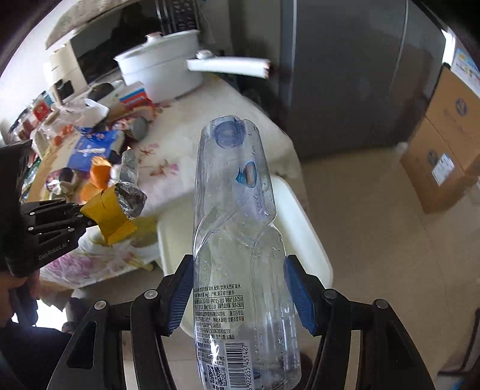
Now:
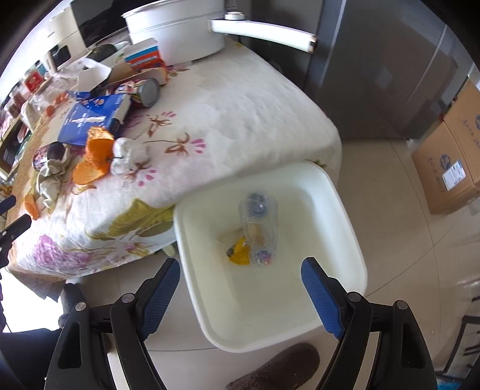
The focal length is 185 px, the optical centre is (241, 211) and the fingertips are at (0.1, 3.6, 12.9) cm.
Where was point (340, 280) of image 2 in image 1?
[319, 277]
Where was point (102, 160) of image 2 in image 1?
[103, 181]
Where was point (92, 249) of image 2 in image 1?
[94, 254]
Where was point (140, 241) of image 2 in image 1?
[135, 251]
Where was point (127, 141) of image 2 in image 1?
[120, 166]
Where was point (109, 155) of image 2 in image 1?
[108, 177]
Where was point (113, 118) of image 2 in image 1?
[111, 150]
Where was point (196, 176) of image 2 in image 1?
[170, 191]
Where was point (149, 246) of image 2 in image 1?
[143, 257]
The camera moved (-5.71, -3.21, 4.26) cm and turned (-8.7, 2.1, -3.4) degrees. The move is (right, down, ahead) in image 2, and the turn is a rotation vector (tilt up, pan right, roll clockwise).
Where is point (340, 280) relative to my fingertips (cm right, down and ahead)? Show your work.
Same point in image 1: (319, 277)
Lens distortion: too large to triangulate
Depth by eye ≈ 24.8 cm
Right of the camera ≈ 15.8 cm
Down from the camera ≈ 11.0 cm
Offset = (right, down, depth) − fingertips = (15.8, 11.0, 24.8) − (0.1, 3.6, 12.9) = (15.7, 7.4, 11.9) cm
If I closed now, would that point be between the fingertips? no
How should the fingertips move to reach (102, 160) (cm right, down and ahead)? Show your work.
Same point in image 1: (103, 181)
Lens distortion: too large to triangulate
Depth by eye ≈ 17.0 cm
Right of the camera ≈ -16.7 cm
Down from the camera ≈ -6.2 cm
Offset = (right, down, depth) − fingertips = (-16.7, -6.2, 17.0) − (0.1, 3.6, 12.9) = (-16.8, -9.8, 4.1) cm
If I closed now, would that point be between the fingertips? no
